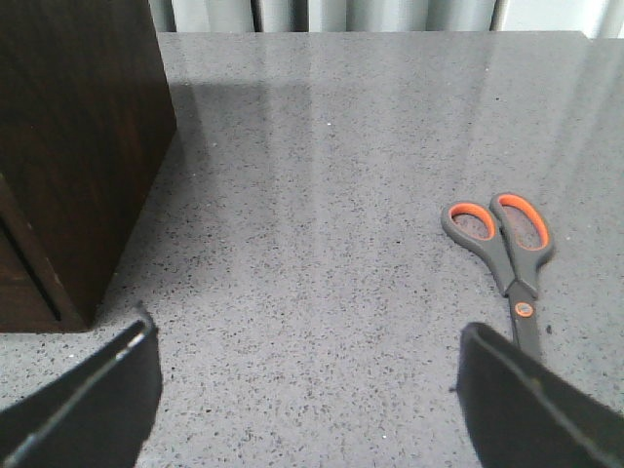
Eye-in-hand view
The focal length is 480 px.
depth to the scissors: 33.9cm
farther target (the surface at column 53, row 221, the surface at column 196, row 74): the surface at column 196, row 74
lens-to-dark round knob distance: not in view
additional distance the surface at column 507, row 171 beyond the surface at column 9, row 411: 35.6cm
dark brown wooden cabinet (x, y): column 78, row 145
